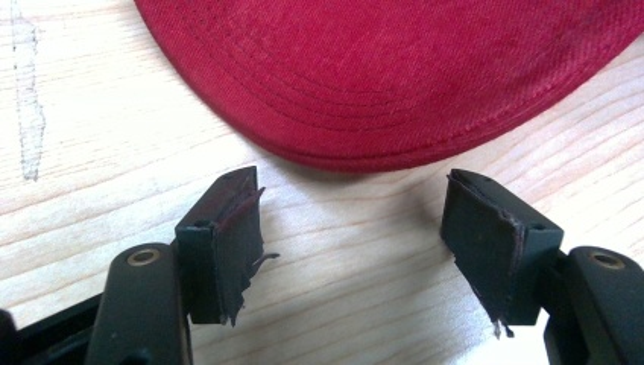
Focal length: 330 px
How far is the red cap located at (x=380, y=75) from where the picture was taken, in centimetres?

13.1

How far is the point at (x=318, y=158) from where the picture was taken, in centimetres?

11.5

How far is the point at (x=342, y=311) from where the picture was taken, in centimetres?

10.8

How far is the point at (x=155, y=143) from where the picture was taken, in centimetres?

12.3

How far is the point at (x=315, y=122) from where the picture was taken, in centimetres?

12.3

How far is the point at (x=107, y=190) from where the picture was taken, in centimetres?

11.5

